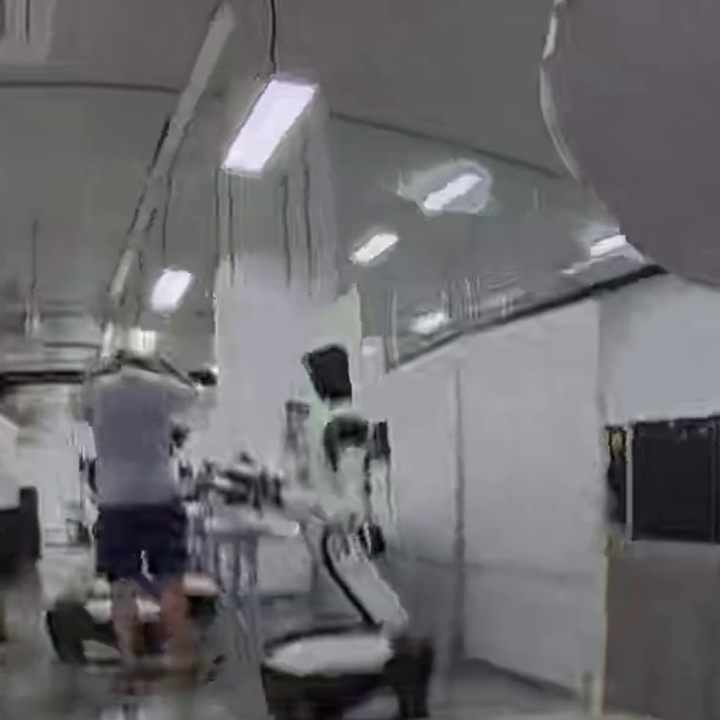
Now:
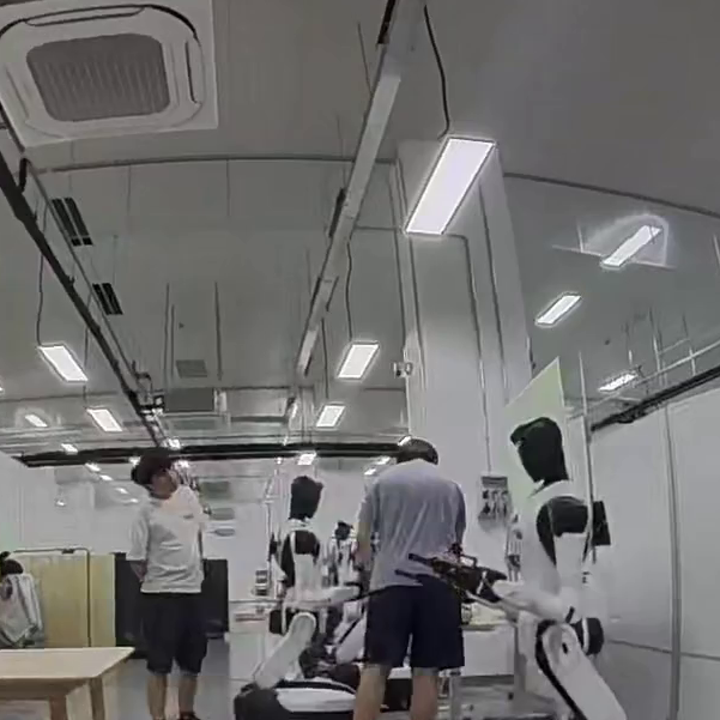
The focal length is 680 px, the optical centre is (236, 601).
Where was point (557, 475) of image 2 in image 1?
[342, 394]
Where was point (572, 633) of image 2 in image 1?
[354, 537]
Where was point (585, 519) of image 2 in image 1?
[366, 435]
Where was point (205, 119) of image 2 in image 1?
[38, 50]
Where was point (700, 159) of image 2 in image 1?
[526, 118]
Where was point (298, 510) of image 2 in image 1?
[104, 431]
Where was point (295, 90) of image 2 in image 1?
[132, 24]
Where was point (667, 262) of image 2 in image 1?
[485, 210]
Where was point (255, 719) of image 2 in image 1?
[66, 629]
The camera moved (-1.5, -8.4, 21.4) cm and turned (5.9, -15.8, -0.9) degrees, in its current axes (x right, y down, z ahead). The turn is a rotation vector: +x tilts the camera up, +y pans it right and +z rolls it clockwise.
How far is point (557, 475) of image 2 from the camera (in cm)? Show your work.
In image 1: (342, 394)
Lens distortion: too large to triangulate
Depth by eye ≈ 234.9 cm
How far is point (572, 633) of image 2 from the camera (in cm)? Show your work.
In image 1: (354, 537)
Lens distortion: too large to triangulate
Depth by eye ≈ 230.5 cm
